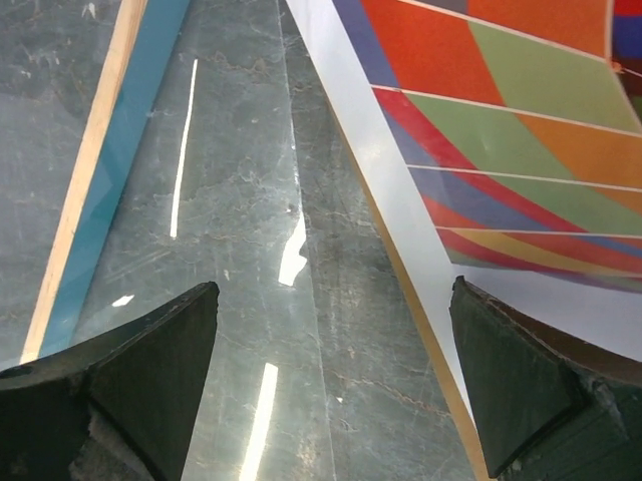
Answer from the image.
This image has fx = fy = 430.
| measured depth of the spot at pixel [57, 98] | 25.9 cm |
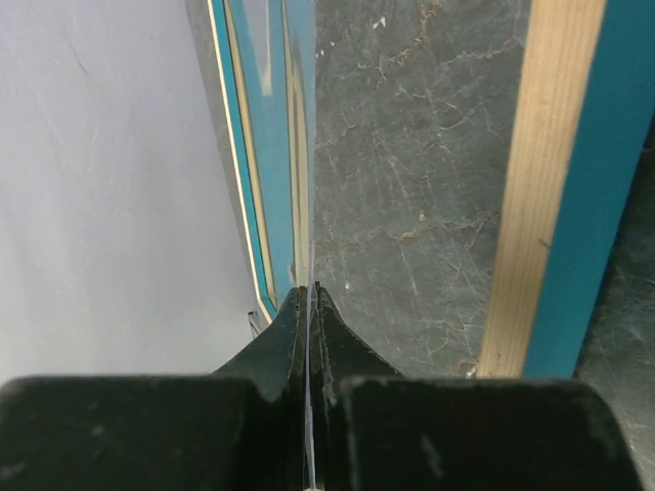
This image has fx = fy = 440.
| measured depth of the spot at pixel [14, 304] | 59.3 cm |
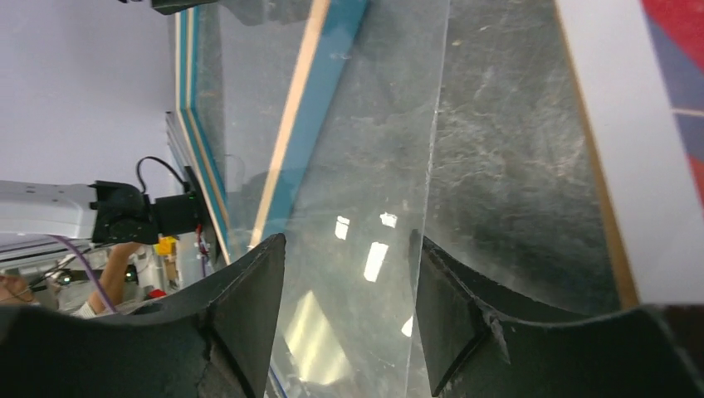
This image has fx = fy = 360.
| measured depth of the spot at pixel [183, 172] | 65.7 cm |
